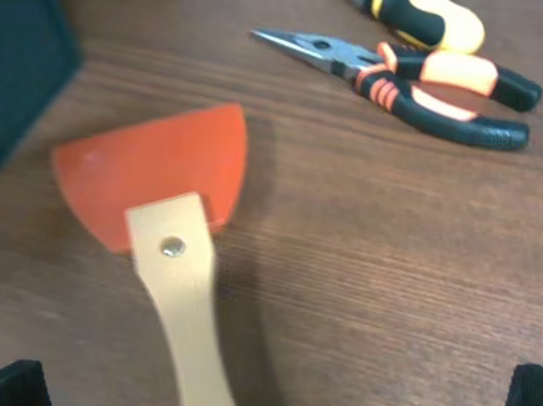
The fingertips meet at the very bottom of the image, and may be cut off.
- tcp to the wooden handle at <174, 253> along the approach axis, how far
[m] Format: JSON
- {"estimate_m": 0.110}
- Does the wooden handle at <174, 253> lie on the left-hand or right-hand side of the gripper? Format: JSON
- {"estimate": "left"}
